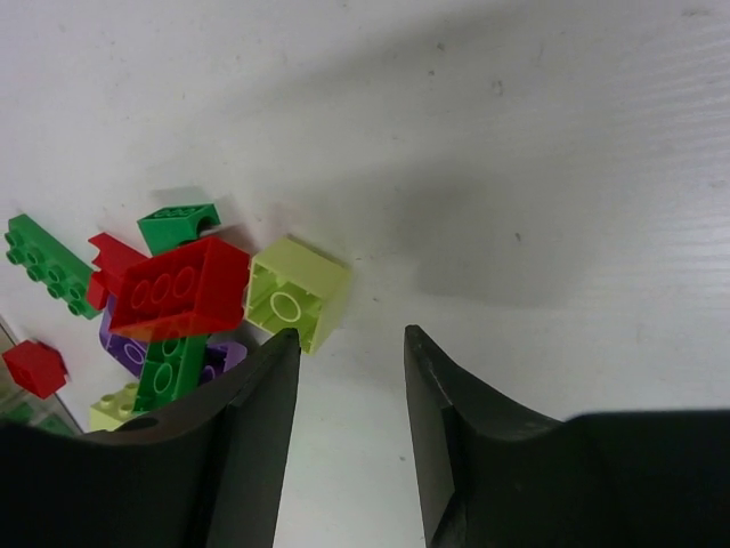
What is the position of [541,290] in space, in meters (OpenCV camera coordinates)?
(0.056, 0.004, 0.144)

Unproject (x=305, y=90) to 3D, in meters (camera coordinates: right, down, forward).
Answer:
(-0.020, -0.060, 0.144)

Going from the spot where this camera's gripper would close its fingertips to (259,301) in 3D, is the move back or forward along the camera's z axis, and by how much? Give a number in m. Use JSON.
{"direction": "forward", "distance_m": 0.025}

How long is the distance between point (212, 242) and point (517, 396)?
0.128 metres

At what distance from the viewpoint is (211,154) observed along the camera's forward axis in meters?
0.174

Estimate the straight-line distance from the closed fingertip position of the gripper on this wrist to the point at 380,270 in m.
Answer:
0.030

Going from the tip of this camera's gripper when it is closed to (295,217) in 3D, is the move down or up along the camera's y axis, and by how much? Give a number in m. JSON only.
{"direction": "up", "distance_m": 0.042}

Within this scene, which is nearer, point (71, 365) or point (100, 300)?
point (100, 300)

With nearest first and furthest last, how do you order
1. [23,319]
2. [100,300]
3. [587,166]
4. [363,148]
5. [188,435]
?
[188,435] → [587,166] → [363,148] → [100,300] → [23,319]

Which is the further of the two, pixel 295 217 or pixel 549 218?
pixel 295 217

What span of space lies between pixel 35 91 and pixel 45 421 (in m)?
0.293

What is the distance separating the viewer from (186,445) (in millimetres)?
57

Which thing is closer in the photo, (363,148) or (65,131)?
(363,148)

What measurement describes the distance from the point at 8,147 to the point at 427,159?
224 mm

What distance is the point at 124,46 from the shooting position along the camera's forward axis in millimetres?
166

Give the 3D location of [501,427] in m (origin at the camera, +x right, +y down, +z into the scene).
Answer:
(0.020, 0.022, 0.067)

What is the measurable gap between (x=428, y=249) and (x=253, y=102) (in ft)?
0.258

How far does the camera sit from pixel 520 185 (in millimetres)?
130

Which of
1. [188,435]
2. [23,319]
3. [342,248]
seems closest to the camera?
[188,435]

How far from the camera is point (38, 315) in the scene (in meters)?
0.316

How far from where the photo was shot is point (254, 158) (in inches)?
6.54

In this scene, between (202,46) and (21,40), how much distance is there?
0.097 metres

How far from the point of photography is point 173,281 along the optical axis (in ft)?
0.592

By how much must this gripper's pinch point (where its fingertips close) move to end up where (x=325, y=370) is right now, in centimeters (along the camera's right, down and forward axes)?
(-1.4, 2.4, 6.1)

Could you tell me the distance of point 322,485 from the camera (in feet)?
0.869

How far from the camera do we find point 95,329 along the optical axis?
288 mm
